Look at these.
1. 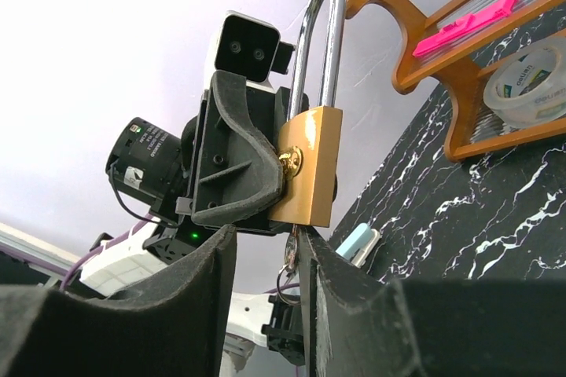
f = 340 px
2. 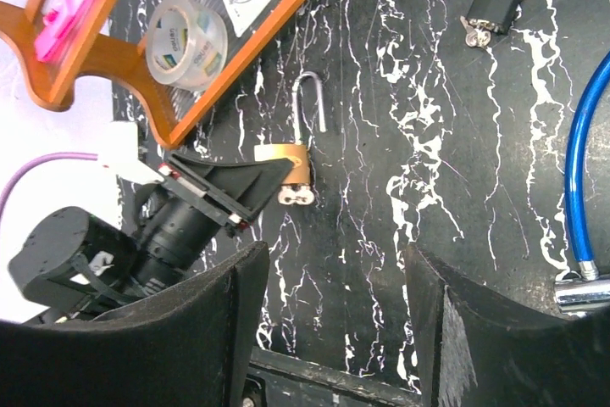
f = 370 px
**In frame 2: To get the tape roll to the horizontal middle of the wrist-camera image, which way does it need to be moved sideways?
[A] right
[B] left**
A

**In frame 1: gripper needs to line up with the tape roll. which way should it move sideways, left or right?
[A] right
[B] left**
A

